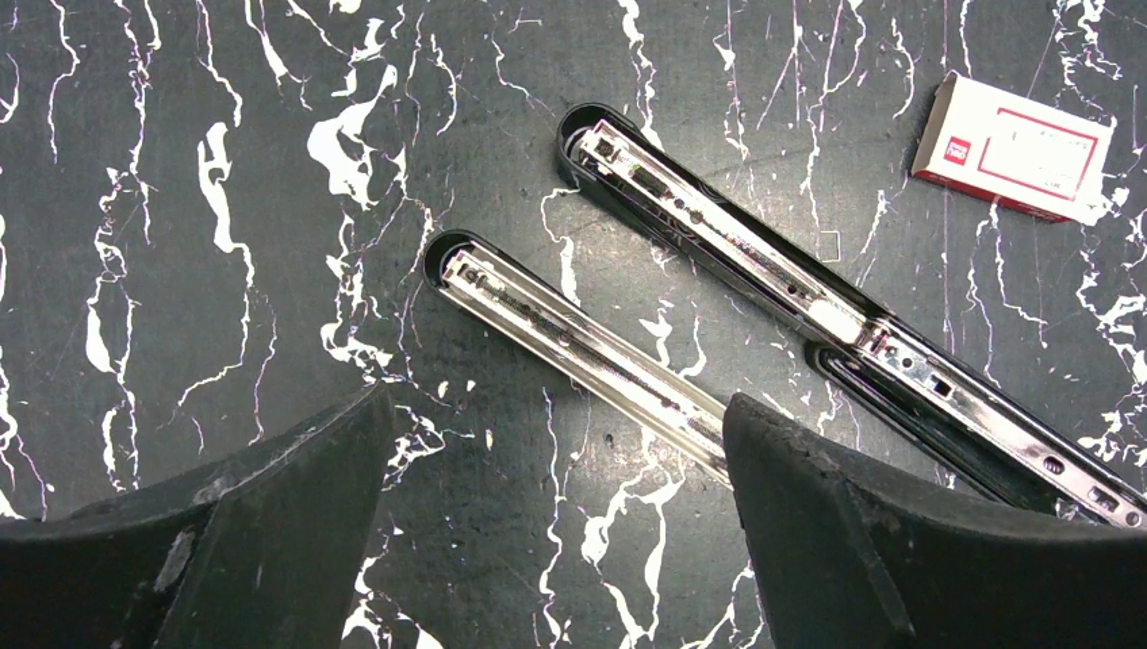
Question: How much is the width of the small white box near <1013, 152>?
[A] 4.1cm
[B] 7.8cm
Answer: [A] 4.1cm

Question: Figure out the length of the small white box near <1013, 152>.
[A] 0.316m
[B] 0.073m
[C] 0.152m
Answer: [B] 0.073m

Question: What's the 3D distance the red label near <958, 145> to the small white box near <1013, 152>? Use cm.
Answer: 2.3cm

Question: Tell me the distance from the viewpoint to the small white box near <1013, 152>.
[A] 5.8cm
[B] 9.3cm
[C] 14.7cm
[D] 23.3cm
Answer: [D] 23.3cm

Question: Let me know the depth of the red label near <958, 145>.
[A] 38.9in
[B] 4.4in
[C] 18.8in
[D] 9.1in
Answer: [D] 9.1in

